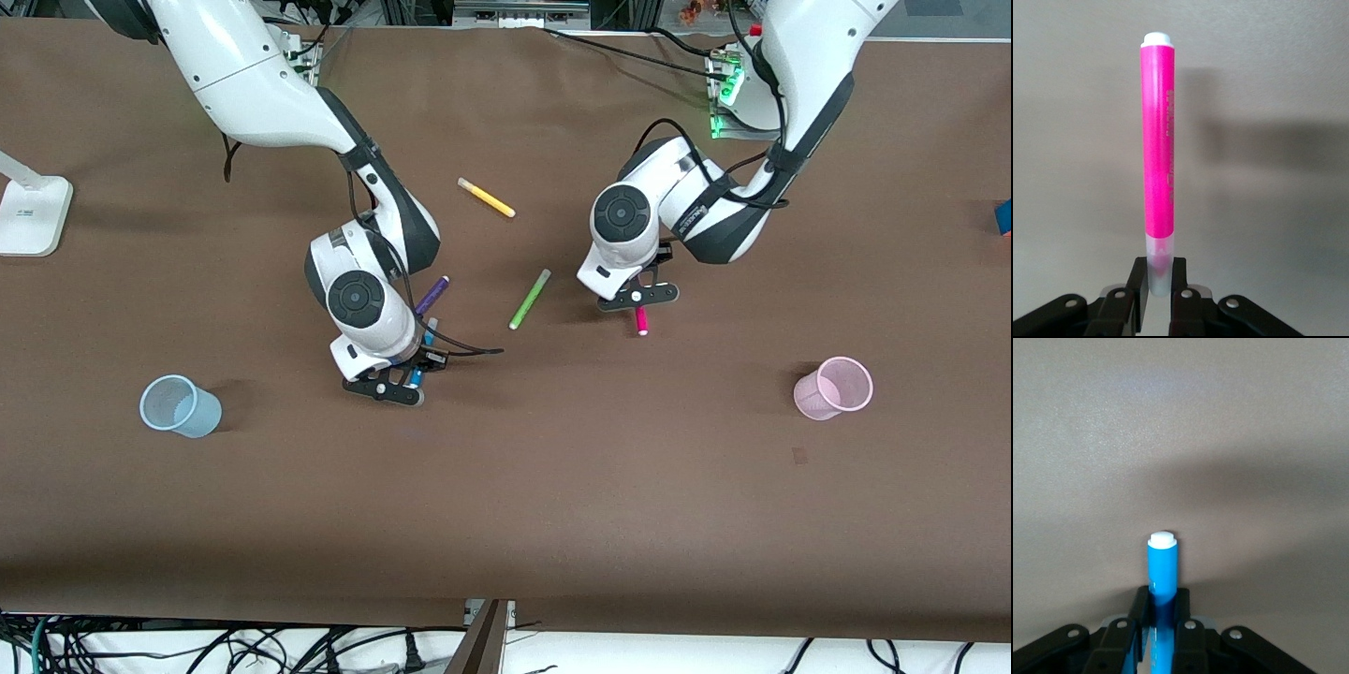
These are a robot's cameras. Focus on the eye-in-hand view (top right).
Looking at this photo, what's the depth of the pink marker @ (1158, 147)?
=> 11.5 centimeters
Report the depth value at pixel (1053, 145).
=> 22.1 centimeters
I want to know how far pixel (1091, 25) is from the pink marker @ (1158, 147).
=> 11.8 centimeters
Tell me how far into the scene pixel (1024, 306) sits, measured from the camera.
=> 31.4 centimeters
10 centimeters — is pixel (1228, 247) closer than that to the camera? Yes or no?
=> no
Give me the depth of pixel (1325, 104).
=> 16.1 centimeters
